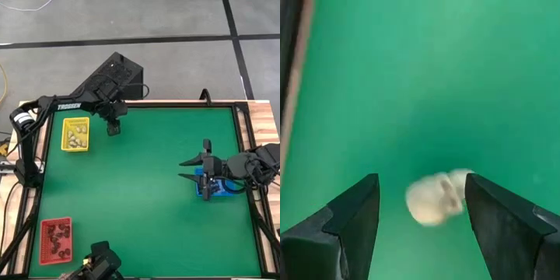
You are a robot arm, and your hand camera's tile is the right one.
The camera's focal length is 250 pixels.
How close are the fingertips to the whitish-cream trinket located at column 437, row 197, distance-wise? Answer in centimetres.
0.9cm
